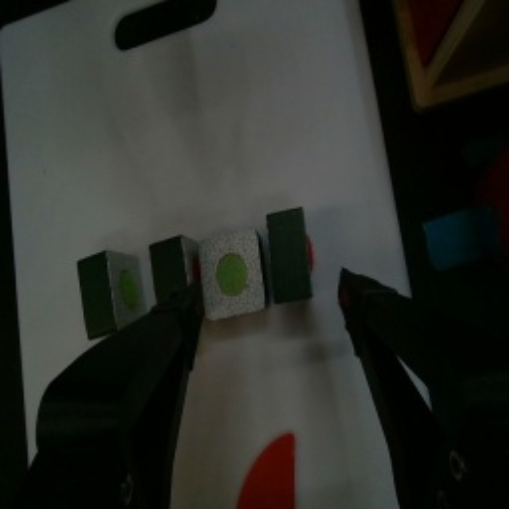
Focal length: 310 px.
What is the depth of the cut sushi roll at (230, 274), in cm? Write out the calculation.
Real size ≈ 3.6 cm
Endpoints: (200, 278), (262, 271)
Apparent size = sqrt((262 - 200)^2 + (278 - 271)^2) = 62 px
Distance from the camera = focal length * real size / apparent size = 310 * 3.6 / 62 = 18.0 cm
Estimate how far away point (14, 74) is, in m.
0.245
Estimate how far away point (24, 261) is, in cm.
22.7
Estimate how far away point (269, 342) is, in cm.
19.9
